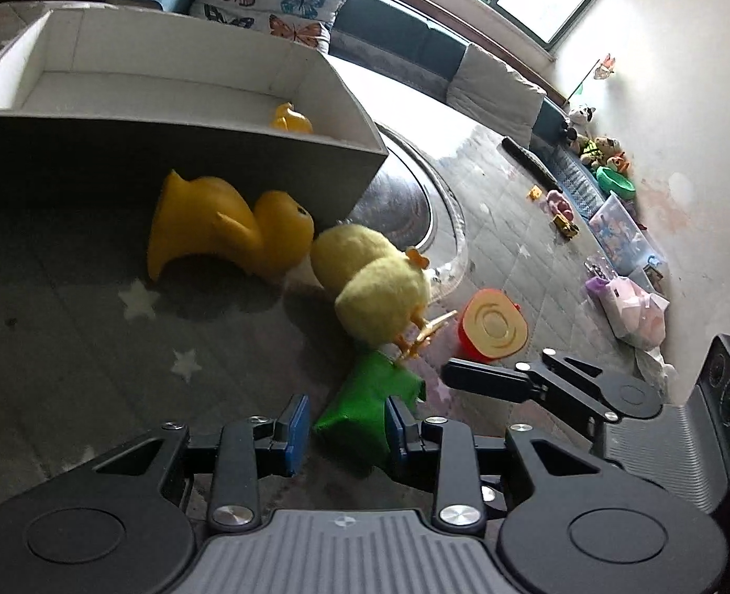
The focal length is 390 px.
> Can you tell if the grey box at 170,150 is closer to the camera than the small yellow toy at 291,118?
yes
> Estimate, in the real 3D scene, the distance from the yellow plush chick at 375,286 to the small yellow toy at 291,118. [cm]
approx. 16.8 cm
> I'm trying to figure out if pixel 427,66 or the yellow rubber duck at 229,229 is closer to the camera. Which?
the yellow rubber duck at 229,229
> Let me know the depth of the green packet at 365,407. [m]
approx. 0.167 m
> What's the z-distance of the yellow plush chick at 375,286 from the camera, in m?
approx. 0.199 m
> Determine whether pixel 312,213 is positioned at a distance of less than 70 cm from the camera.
yes
